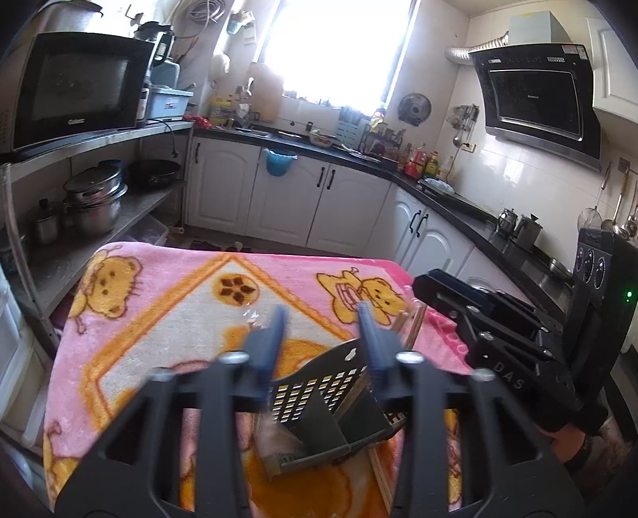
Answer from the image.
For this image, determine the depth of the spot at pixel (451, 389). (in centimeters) 6.9 centimeters
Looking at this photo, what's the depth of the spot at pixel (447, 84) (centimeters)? 155.6 centimeters
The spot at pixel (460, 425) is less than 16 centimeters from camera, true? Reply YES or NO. YES
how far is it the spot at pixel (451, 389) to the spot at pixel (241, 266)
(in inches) 19.1 inches
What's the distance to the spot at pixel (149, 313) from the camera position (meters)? 0.323 meters
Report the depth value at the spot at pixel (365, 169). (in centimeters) 141.0 centimeters
